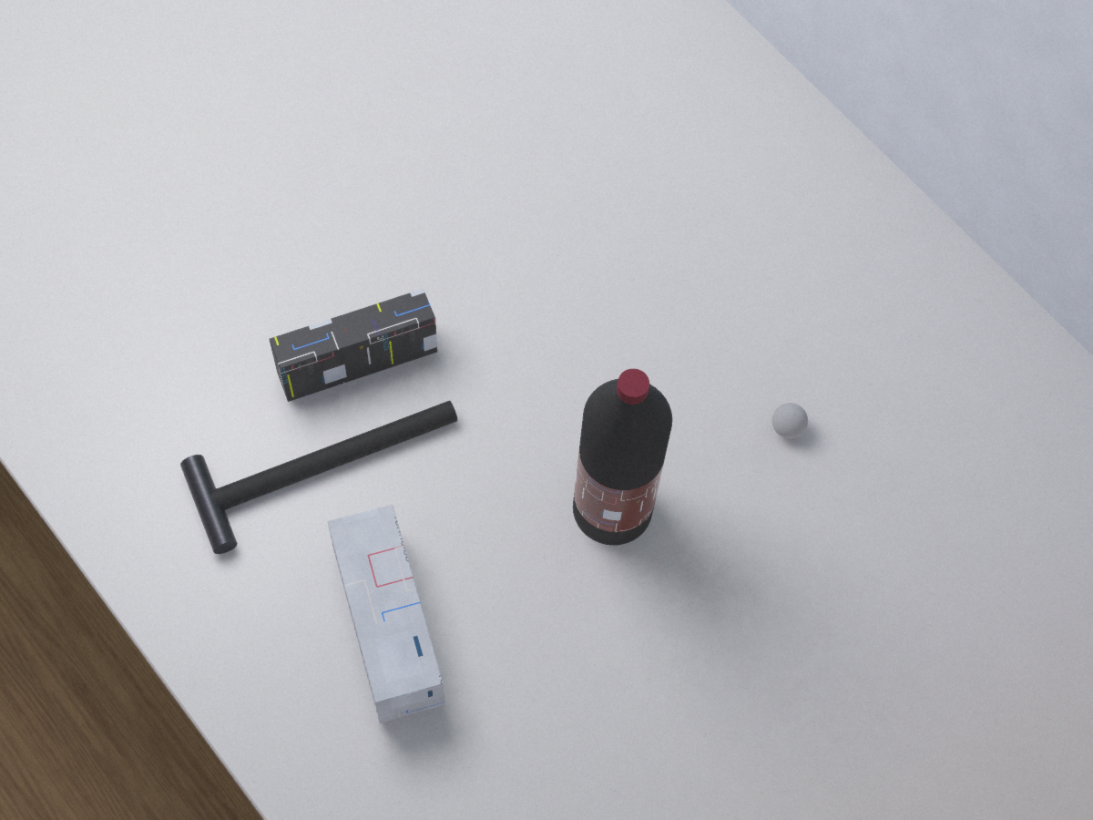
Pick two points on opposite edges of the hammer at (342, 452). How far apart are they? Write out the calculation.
Physical size: about 30.0 cm
Edge pixels: (196, 508), (455, 409)
Size in the image = sqrt((455 - 196)^2 + (508 - 409)^2) = 277 px
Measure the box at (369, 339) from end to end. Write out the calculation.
Physical size: about 18.0 cm
Edge pixels: (277, 370), (434, 318)
Size in the image = sqrt((434 - 277)^2 + (370 - 318)^2) = 165 px
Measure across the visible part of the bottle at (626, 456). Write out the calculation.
Physical size: about 8.5 cm
Edge pixels: (578, 451), (663, 461)
Size in the image = sqrt((663 - 578)^2 + (461 - 451)^2) = 86 px
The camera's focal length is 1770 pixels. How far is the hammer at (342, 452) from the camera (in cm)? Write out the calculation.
Depth = focal length * physical size / size in the image = 1770 * 30.0 / 277 = 191.7 cm
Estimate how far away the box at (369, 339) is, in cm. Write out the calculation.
Depth = focal length * physical size / size in the image = 1770 * 18.0 / 165 = 193.1 cm
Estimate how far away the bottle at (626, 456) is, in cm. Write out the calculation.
Depth = focal length * physical size / size in the image = 1770 * 8.5 / 86 = 174.9 cm
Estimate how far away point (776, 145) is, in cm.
215.2
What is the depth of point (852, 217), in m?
2.112
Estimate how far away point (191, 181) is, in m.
2.105
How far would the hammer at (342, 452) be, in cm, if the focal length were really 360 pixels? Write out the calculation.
Depth = focal length * physical size / size in the image = 360 * 30.0 / 277 = 39.0 cm
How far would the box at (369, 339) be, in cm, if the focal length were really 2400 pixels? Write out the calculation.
Depth = focal length * physical size / size in the image = 2400 * 18.0 / 165 = 261.8 cm
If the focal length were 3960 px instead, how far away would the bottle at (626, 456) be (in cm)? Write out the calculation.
Depth = focal length * physical size / size in the image = 3960 * 8.5 / 86 = 391.4 cm
